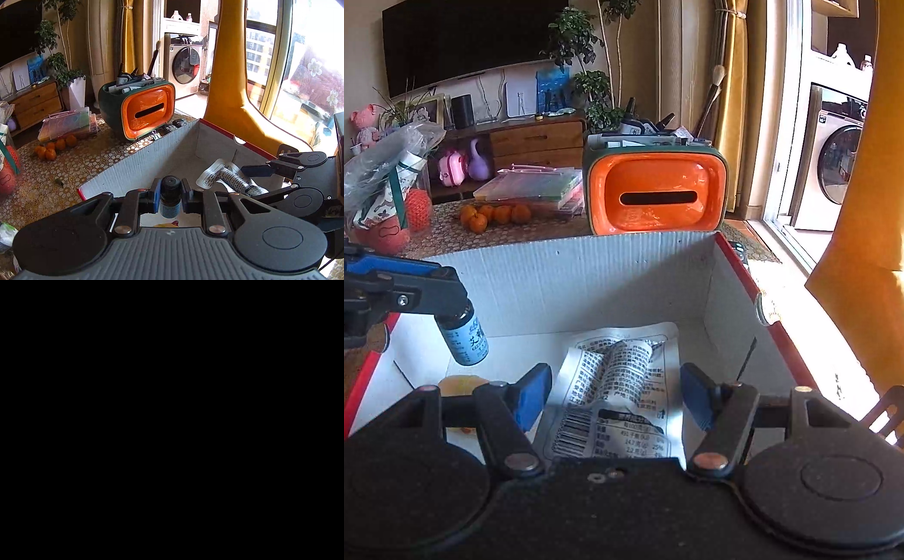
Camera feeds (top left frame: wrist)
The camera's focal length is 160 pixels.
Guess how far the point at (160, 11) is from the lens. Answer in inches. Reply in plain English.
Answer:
The range from the camera to the point at (160, 11) is 46.0 inches.
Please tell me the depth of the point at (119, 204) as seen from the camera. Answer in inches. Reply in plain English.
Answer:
Along the camera's viewing axis, the point at (119, 204) is 3.5 inches out.
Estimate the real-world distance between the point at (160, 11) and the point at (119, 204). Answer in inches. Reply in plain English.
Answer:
The segment joining the point at (160, 11) and the point at (119, 204) has a length of 66.8 inches.
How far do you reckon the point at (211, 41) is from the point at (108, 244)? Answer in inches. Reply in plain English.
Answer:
A string stretched from the point at (211, 41) to the point at (108, 244) would measure 102.1 inches.
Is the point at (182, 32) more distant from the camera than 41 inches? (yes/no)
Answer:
Yes
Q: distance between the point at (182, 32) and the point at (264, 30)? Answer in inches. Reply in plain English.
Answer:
A straight line from the point at (182, 32) to the point at (264, 30) would be 51.6 inches long.
